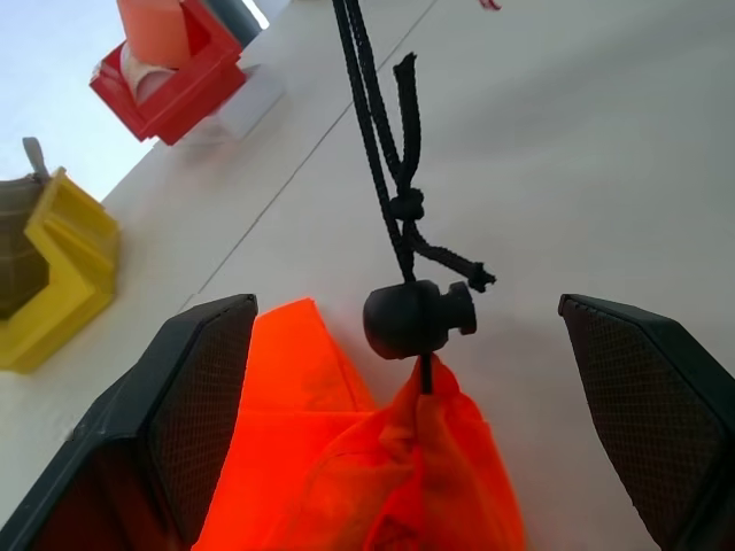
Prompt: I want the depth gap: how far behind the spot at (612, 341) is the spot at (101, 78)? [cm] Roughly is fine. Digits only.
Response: 31

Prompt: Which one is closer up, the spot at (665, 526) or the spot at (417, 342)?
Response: spot at (665, 526)

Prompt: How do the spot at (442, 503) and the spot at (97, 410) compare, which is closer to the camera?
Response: spot at (97, 410)

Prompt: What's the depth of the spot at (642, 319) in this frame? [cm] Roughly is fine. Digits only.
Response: 8

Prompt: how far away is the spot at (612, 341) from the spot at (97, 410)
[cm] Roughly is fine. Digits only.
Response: 8

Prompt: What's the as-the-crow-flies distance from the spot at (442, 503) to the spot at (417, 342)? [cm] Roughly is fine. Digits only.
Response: 3

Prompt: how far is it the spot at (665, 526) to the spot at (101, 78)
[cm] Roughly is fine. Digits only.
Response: 48

